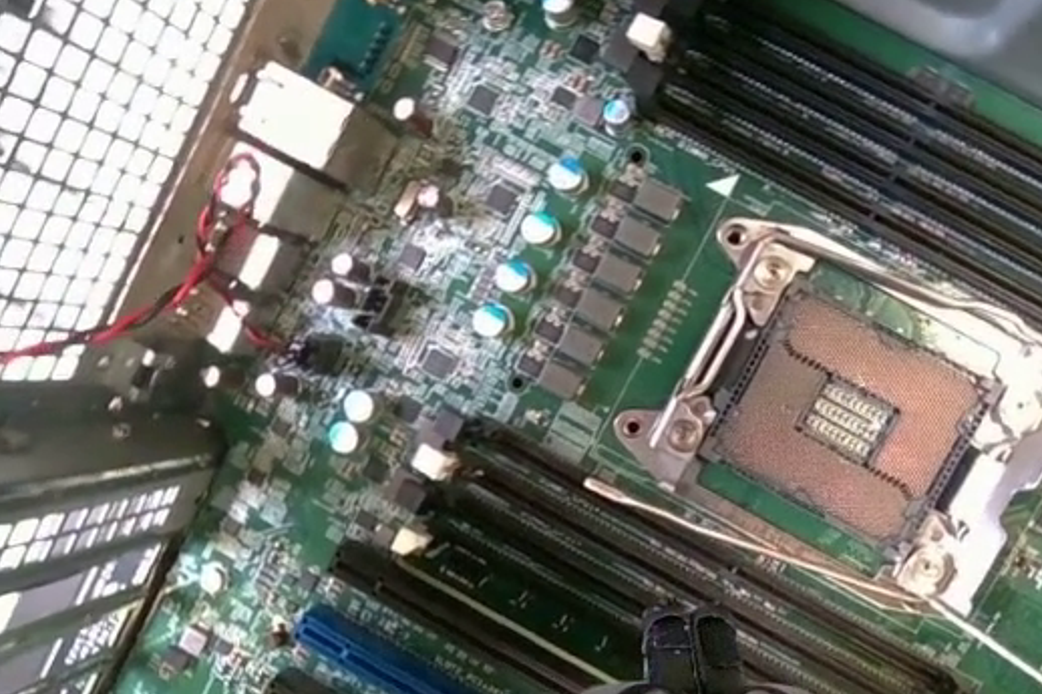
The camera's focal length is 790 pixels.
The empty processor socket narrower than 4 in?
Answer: Yes.
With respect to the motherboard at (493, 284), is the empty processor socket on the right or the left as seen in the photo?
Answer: Right.
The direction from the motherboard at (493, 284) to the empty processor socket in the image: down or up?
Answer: Down.
